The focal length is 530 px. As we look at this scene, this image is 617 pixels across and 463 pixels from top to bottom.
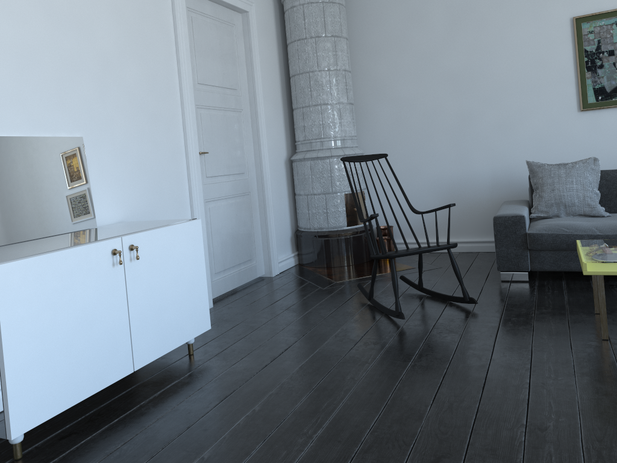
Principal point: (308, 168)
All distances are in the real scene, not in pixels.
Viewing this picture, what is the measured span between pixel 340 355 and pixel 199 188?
1681mm

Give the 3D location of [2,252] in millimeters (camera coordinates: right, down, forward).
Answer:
(-3158, 866, 5469)

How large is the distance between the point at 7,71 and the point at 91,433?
5.53ft

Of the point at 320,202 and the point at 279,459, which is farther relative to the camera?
the point at 320,202

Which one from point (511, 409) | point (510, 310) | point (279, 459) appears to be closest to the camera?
point (279, 459)

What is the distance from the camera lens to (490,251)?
16.2ft

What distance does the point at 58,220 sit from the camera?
2.69m

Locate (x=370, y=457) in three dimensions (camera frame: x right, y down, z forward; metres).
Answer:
(0.21, 0.96, 1.76)

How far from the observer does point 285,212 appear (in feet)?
16.7

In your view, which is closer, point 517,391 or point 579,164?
point 517,391

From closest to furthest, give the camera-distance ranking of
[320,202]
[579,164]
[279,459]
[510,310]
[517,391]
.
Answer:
[279,459] → [517,391] → [510,310] → [579,164] → [320,202]

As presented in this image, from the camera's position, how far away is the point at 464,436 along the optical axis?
1.84 m

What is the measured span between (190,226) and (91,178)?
0.65m

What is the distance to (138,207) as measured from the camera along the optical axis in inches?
129

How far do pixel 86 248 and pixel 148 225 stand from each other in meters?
4.51

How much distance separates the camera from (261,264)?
4.70 metres

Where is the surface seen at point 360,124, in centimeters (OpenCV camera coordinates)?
(53, -45, 542)

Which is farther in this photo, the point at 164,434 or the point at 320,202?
the point at 320,202

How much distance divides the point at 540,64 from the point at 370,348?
10.5 feet

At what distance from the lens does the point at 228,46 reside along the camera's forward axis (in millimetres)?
4476

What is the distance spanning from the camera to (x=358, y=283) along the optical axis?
13.7 feet

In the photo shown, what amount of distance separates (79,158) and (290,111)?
8.99 feet

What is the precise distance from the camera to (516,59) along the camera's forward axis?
4.79 meters
